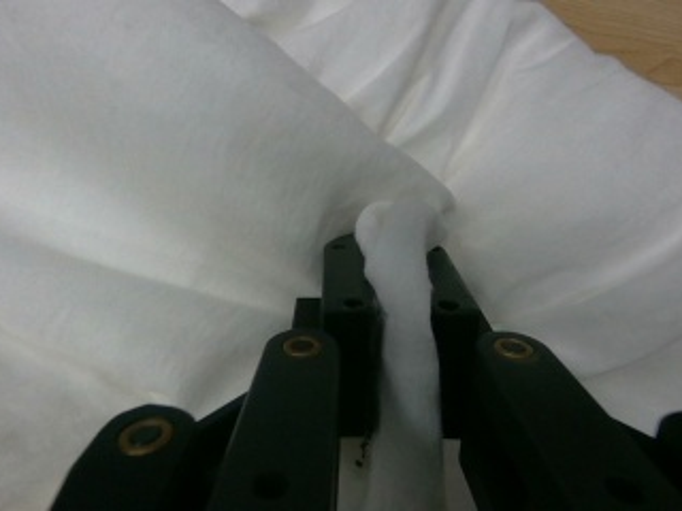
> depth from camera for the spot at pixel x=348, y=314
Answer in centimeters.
About 8 cm from the camera.
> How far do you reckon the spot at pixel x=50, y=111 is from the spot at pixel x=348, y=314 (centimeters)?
I'd say 10 cm.
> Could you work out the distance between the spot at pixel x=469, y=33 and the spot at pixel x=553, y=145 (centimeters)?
~5 cm
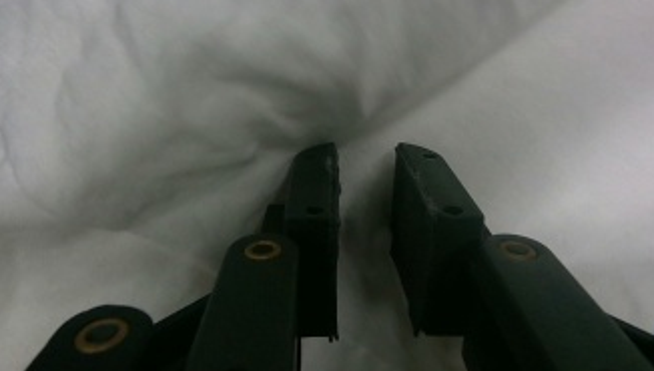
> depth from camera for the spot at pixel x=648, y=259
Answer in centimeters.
About 10 cm from the camera.
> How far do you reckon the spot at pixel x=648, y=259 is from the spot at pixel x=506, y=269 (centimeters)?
I'd say 5 cm.
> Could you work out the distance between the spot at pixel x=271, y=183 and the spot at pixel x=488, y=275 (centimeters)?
~7 cm
